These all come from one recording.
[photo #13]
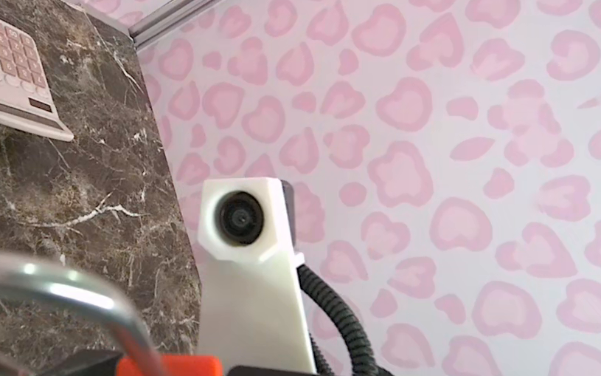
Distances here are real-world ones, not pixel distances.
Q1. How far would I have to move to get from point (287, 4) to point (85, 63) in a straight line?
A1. 34.2 cm

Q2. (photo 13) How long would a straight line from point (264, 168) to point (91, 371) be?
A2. 65.1 cm

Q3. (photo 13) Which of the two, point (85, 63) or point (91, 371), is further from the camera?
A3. Point (85, 63)

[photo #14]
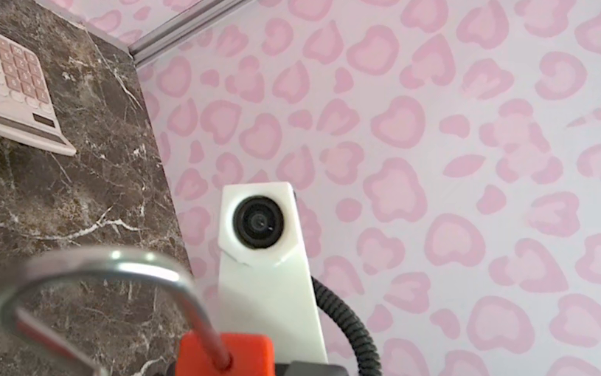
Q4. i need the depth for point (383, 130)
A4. 78.6 cm

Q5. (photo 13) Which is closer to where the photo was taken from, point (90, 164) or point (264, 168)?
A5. Point (90, 164)

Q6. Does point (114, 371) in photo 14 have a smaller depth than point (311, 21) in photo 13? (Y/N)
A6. Y

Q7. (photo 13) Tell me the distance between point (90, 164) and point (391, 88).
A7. 44.3 cm

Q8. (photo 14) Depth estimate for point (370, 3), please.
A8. 79.4 cm

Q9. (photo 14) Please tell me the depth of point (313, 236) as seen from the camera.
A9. 80.4 cm

